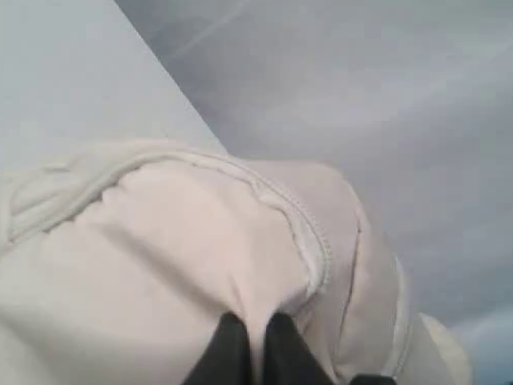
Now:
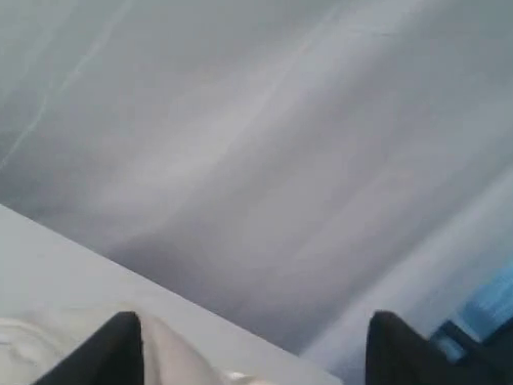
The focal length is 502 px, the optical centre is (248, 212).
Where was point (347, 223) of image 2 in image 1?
[479, 247]
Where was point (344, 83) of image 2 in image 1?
out of view
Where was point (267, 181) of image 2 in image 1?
[421, 173]
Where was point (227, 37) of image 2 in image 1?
[456, 13]
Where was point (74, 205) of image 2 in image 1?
[232, 124]
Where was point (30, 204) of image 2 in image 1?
[195, 107]
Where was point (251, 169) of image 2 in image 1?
[411, 155]
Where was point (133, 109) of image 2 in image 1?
[328, 52]
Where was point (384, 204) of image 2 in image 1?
out of view
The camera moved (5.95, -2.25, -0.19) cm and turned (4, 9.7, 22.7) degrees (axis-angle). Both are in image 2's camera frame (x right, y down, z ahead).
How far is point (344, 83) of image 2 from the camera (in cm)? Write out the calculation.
Match in image 1: out of view, so can't triangulate
Depth ≈ 64.4 cm
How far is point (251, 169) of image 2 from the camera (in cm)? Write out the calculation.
Match in image 1: (411, 155)
Lens distortion: small
Corrected for the turn = (411, 155) rotated by (-4, -9.7, -22.7) degrees = (296, 151)
Shift in x = 296 - 251 = 45 px
Pixels from centre = 296 - 248 = 48 px
Depth = (focal length * move right - pixels from centre * move ahead) / shift = (502 * 5.95 - 48 * (-0.19)) / 45 = (2986.9 - (-9.12)) / 45 = 2996.02 / 45 = 66.6 cm
